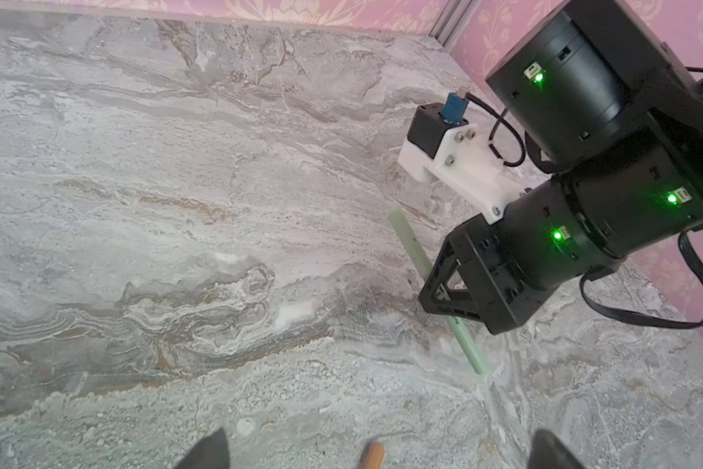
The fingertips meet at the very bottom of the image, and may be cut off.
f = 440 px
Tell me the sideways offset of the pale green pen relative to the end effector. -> right: 21 mm
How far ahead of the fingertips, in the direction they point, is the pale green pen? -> about 333 mm
